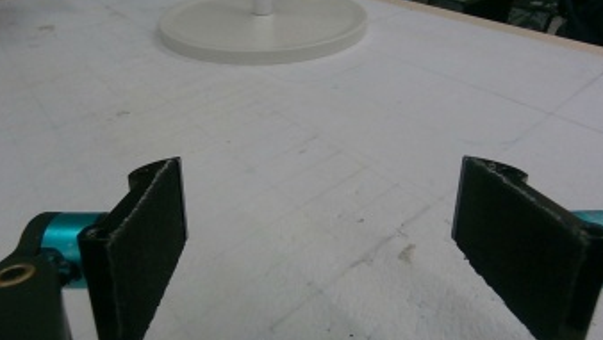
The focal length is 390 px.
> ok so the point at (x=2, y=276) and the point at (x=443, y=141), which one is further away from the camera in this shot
the point at (x=443, y=141)
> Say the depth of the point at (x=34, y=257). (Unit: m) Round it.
~0.06 meters
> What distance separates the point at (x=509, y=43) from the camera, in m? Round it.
~0.36 meters
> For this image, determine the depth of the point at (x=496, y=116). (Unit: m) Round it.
~0.25 meters
